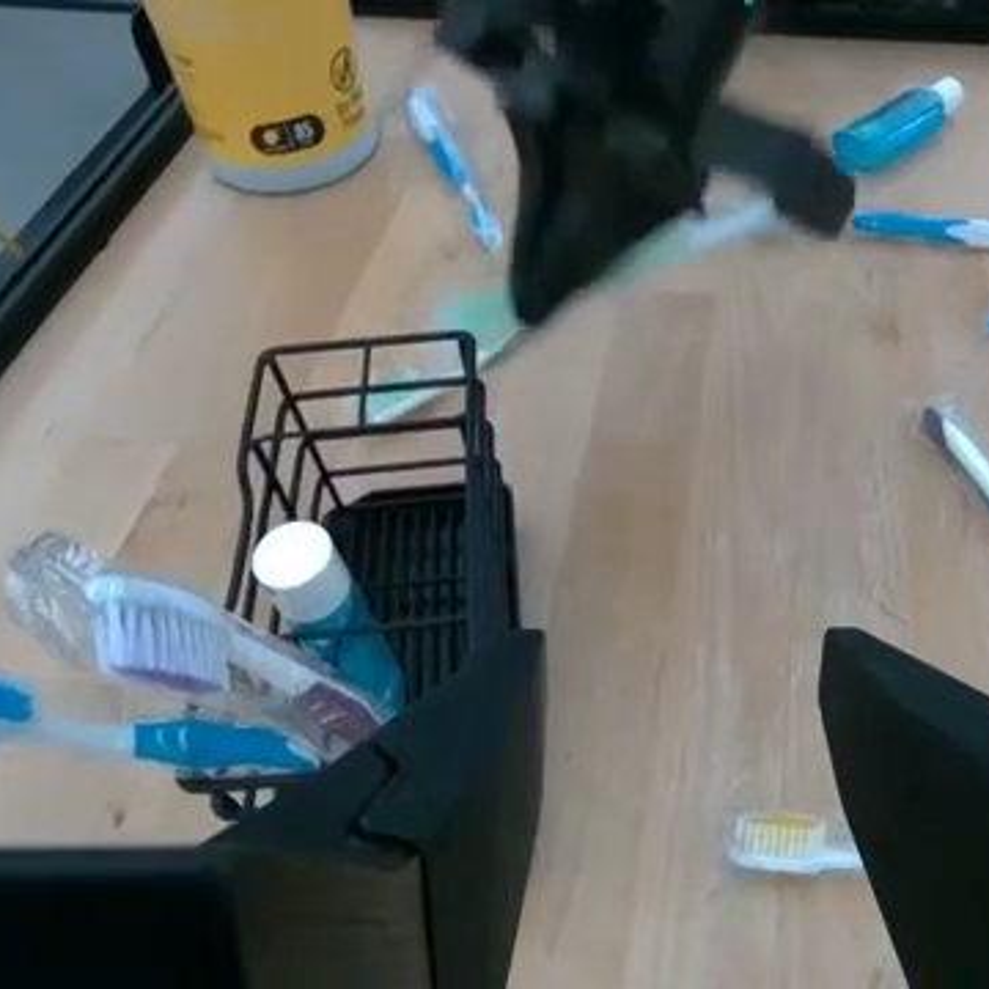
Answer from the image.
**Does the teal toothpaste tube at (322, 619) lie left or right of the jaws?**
left

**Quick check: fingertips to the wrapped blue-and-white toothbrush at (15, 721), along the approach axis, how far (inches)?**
1.5in

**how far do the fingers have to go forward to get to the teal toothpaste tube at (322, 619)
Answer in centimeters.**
13.4cm

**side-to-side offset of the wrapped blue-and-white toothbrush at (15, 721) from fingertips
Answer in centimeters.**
11.4cm left

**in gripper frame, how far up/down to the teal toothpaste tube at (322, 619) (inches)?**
2.5in down

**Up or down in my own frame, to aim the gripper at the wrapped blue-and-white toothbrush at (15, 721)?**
down

